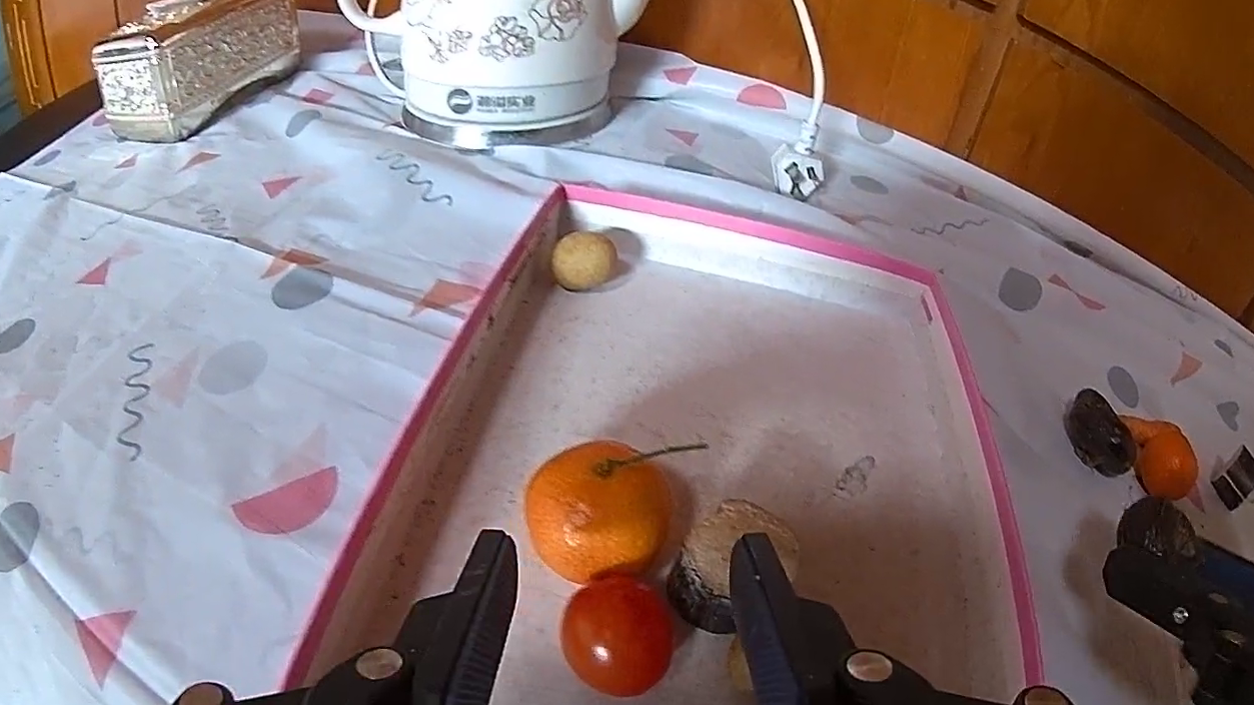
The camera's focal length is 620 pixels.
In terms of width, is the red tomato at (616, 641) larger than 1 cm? yes
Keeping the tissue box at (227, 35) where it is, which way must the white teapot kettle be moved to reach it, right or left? left
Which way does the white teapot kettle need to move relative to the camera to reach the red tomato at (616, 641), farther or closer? closer
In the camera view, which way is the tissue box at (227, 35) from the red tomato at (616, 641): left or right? left
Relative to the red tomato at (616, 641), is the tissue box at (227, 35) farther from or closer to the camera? farther
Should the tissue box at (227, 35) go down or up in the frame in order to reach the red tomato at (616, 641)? down
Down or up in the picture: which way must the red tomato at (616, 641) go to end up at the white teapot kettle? up
